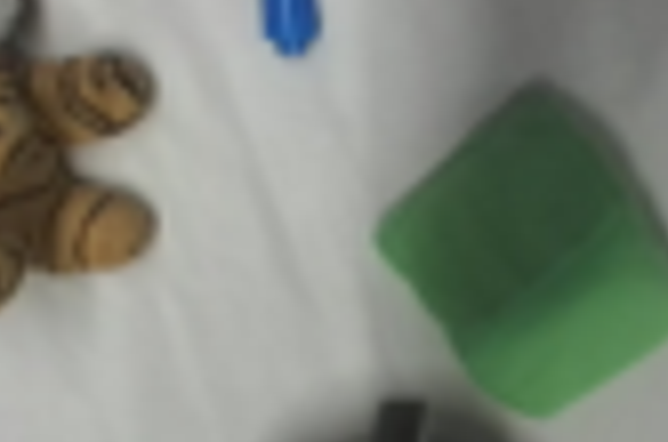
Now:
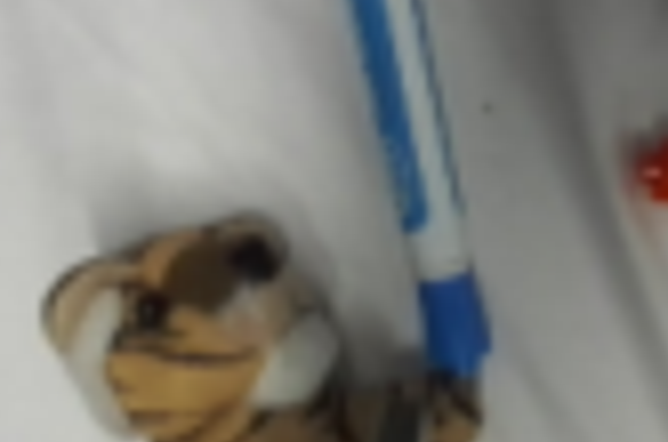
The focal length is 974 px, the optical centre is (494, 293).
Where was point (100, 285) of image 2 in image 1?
out of view
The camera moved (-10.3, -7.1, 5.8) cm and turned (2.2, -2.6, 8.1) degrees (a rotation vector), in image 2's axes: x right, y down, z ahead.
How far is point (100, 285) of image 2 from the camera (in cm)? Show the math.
Same point in image 1: out of view, so can't triangulate
Estimated depth ≈ 23.0 cm
